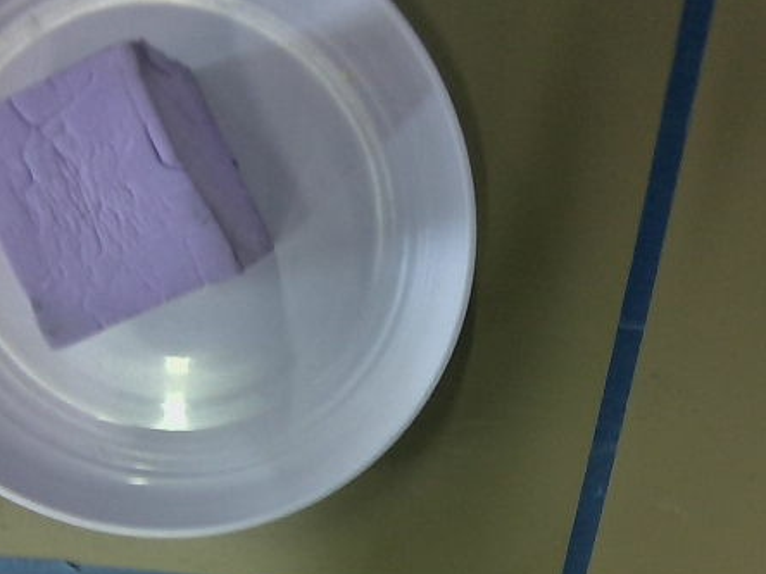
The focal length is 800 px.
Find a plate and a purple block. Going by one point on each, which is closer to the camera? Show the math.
Plate: at (264, 455), depth ≈ 28.0 cm
Purple block: at (100, 188), depth ≈ 20.1 cm
Comparison: 20.1 < 28.0
Closer: purple block
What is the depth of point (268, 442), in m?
0.28
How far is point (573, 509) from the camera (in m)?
0.30
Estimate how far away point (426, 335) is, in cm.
26.1
